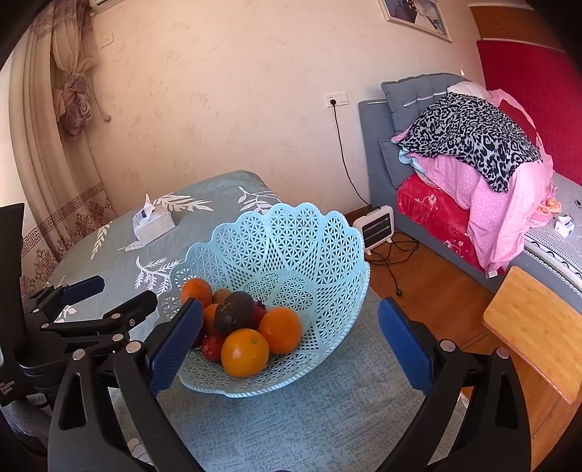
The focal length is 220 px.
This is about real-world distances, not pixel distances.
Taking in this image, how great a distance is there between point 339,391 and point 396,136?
4.851ft

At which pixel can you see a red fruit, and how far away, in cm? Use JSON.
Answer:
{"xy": [212, 347], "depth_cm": 16.8}

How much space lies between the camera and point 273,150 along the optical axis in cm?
126.4

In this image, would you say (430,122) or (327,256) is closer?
(327,256)

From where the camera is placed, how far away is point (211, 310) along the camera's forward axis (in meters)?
0.193

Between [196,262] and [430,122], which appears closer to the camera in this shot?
[196,262]

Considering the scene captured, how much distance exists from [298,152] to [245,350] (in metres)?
1.328

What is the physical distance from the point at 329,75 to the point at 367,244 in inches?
44.09

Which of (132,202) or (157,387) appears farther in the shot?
(132,202)

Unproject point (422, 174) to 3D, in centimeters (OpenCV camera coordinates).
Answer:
(78.5, -37.6, 110.3)

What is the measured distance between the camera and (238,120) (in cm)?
111.9

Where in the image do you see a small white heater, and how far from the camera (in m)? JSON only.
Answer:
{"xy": [376, 227], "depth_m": 1.299}

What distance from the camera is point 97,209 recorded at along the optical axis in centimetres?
92.0

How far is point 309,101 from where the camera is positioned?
1190mm

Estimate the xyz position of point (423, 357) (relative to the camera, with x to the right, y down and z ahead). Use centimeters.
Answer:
(4.9, 4.3, 6.1)

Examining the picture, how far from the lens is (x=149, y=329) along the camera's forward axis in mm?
232

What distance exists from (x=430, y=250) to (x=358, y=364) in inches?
53.61

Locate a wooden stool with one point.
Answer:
[538,327]

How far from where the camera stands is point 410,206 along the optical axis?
1.202 m

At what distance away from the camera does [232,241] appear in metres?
0.280
